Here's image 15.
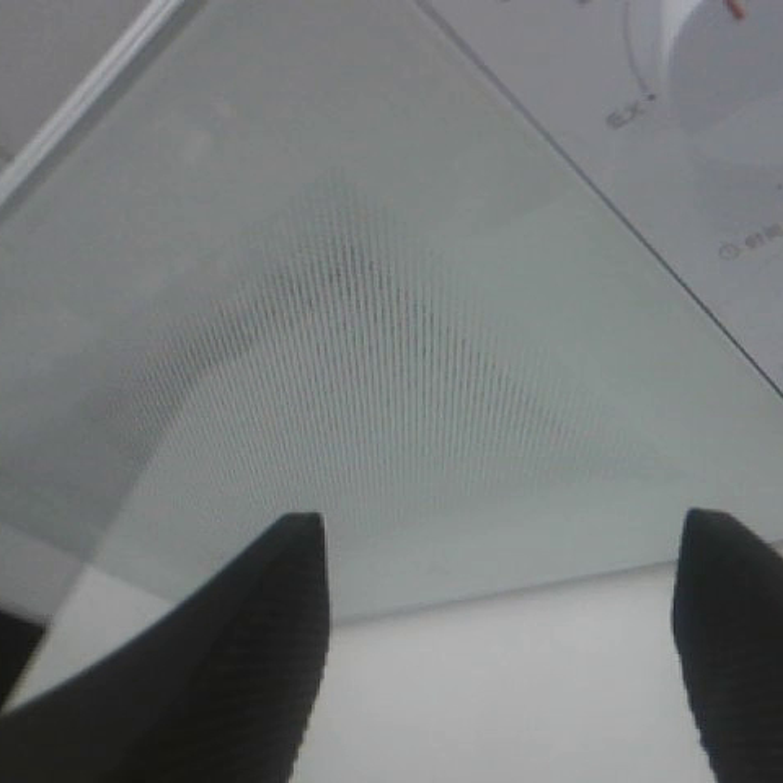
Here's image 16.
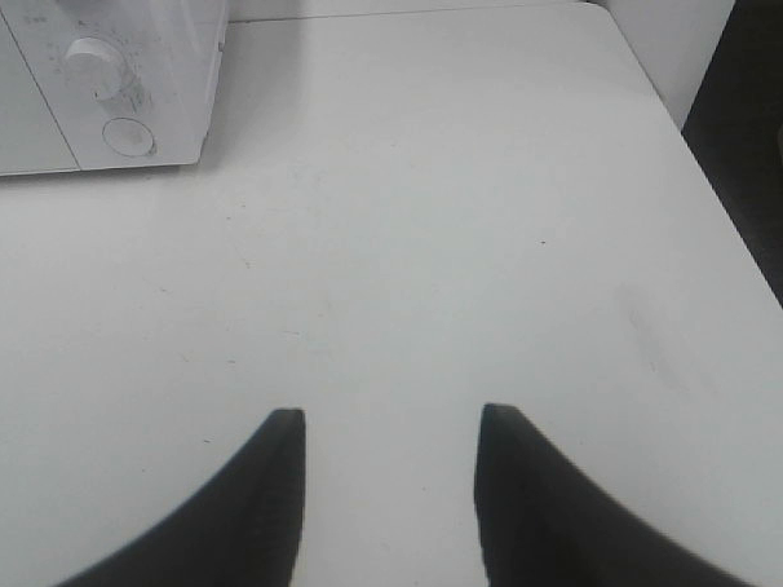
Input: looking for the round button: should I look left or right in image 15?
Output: right
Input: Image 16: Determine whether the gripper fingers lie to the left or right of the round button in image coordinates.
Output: right
